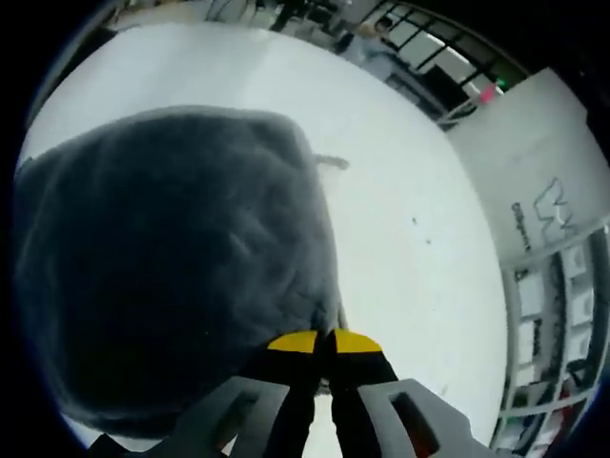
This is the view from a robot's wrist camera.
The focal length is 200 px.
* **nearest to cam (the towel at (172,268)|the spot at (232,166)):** The towel at (172,268).
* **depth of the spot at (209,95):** 13.7 cm.
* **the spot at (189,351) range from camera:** 7.4 cm.
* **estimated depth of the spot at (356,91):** 29.8 cm.
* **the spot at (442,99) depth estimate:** 161.6 cm.
